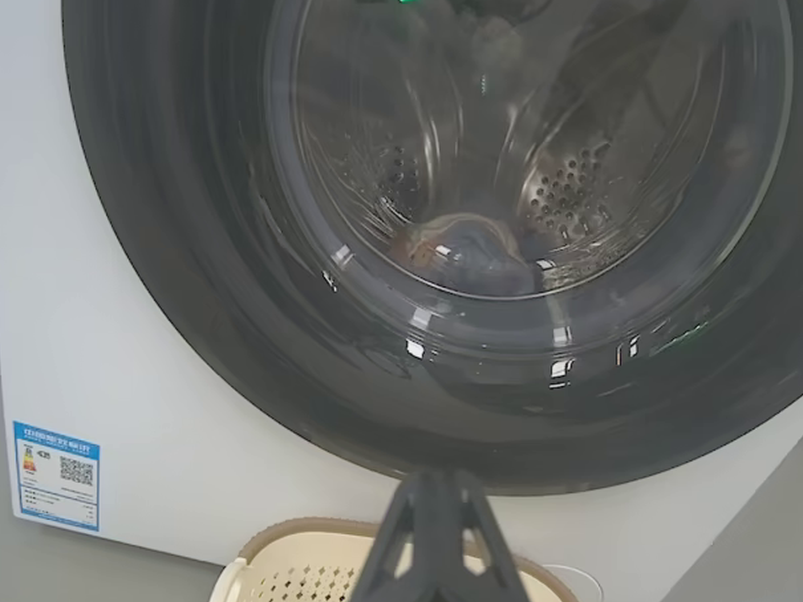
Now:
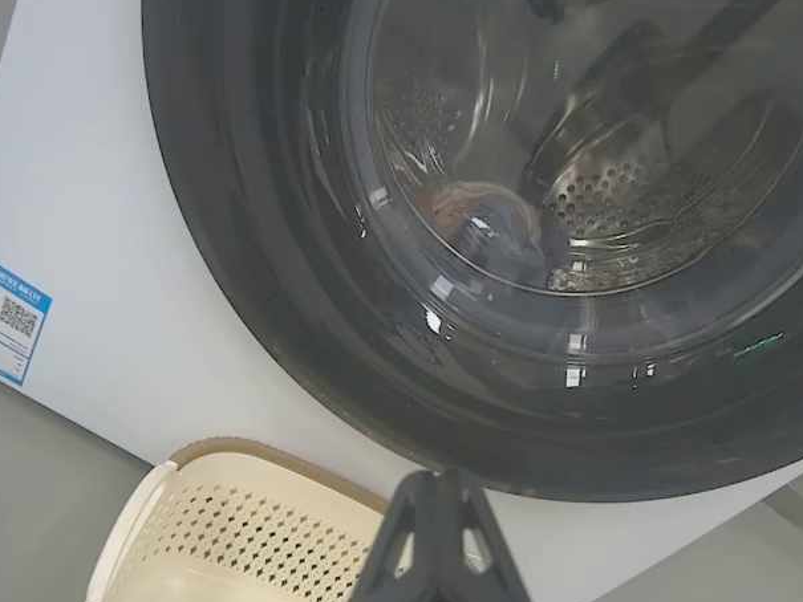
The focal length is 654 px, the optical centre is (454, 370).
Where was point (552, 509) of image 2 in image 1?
[613, 495]
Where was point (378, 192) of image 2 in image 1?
[340, 252]
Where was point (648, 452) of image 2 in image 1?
[677, 416]
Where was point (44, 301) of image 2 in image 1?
[93, 450]
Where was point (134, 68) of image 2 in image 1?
[101, 221]
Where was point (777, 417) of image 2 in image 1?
[789, 343]
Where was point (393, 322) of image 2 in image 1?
[401, 367]
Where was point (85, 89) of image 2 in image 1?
[67, 253]
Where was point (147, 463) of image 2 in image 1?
[222, 566]
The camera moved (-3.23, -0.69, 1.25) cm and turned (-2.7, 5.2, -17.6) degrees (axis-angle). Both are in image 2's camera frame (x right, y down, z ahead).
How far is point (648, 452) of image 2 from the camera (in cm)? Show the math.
Same point in image 1: (677, 416)
Lens distortion: small
Corrected for the turn = (677, 416) rotated by (2.7, -5.2, 17.6) degrees = (594, 439)
Shift in x = 594 - 648 = -54 px
Pixels from centre = 594 - 454 = 140 px
Depth = (focal length * move right - pixels from centre * move ahead) / shift = (654 * (-3.23) - 140 * 1.25) / (-54) = (-2112.42 - 175) / (-54) = -2287.42 / (-54) = 42.4 cm
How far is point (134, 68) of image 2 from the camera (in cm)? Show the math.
Same point in image 1: (101, 221)
Lens distortion: small
Corrected for the turn = (101, 221) rotated by (2.7, -5.2, 17.6) degrees = (87, 63)
Shift in x = 87 - 134 = -47 px
Pixels from centre = 87 - 454 = -367 px
Depth = (focal length * move right - pixels from centre * move ahead) / shift = (654 * (-3.23) - (-367) * 1.25) / (-47) = (-2112.42 - (-458.75)) / (-47) = -1653.67 / (-47) = 35.2 cm
